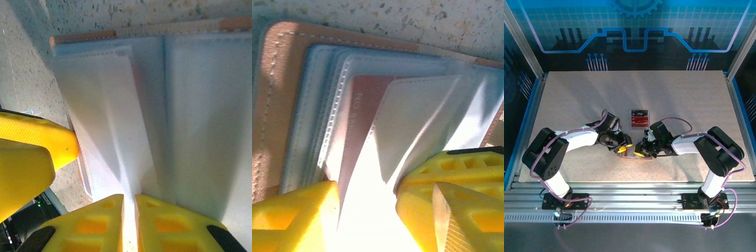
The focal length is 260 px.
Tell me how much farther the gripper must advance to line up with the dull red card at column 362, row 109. 11 millimeters
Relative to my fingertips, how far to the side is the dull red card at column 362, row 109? 8 millimeters to the left
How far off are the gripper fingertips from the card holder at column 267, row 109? 51 millimeters
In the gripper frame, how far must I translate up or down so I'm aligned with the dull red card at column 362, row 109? 30 millimeters up
